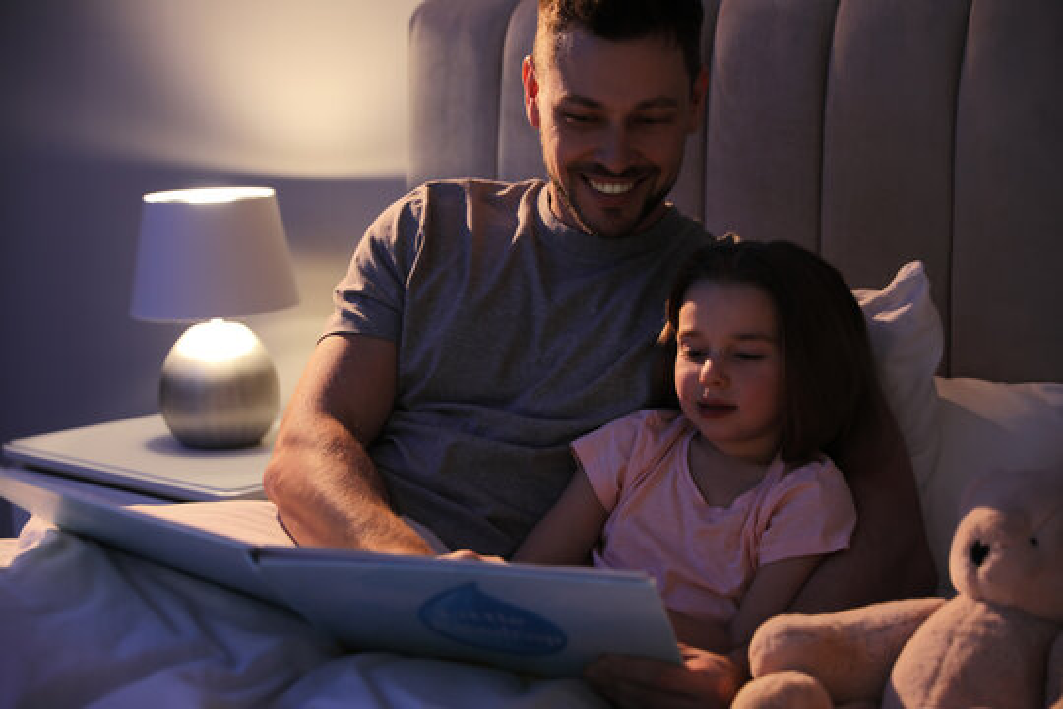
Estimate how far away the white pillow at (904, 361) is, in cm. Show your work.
Opposite edges: (863, 288), (922, 490)
Physical size ≈ 24.1 cm
Size in pixels = √((922 - 863)² + (490 - 288)²) = 210 px
Focal length ≈ 1160 px
Distance = focal length × physical size / size in pixels = 1160 × 24.1 / 210 = 133.1 cm
